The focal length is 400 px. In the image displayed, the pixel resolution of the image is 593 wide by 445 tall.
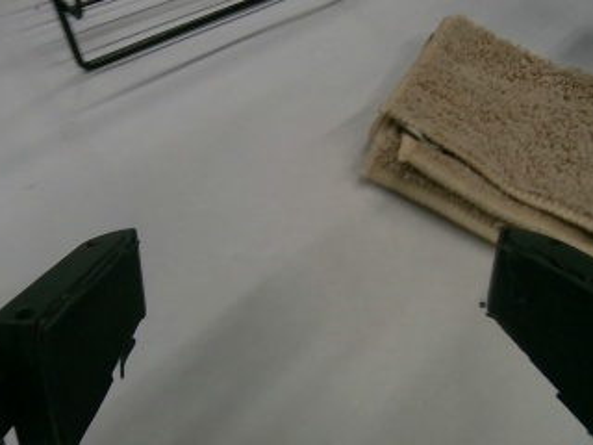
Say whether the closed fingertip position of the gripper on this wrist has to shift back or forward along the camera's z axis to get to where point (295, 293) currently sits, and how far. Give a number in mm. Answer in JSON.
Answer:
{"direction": "forward", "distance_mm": 41}

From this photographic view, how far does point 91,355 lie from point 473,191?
156mm

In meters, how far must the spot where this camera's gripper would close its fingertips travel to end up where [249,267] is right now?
0.051

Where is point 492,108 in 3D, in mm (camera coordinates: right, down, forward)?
(99, -58, 209)

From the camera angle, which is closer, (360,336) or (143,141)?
(360,336)

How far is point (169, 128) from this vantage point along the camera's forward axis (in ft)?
0.626

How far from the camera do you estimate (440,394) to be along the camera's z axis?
14.3 centimetres

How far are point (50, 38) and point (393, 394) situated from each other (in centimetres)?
24.5

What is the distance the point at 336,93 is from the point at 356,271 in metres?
0.107

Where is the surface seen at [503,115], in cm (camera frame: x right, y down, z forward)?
(10.3, -5.4, 20.7)

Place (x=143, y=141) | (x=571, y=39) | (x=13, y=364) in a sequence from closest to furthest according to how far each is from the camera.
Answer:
(x=13, y=364) → (x=143, y=141) → (x=571, y=39)

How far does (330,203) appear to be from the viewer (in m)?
0.181

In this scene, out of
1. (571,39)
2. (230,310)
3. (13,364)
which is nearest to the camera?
(13,364)

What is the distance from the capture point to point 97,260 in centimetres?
7.6

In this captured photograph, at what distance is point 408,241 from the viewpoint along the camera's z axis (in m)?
0.176

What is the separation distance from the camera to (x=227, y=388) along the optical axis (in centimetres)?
13.3

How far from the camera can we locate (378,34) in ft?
0.849

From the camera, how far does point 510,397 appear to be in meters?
0.146

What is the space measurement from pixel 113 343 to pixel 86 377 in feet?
0.033

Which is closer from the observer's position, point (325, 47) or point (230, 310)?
point (230, 310)

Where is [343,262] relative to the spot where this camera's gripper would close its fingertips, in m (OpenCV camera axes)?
(0.016, 0.009, 0.052)

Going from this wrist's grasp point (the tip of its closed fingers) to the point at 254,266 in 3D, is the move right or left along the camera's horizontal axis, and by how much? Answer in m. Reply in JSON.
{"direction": "left", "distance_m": 0.020}

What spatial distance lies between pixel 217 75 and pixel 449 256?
14.9 cm

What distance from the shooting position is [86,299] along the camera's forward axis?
69mm

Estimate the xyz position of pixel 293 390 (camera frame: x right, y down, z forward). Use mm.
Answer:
(-1, 57, 136)

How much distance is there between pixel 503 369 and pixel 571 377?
85mm
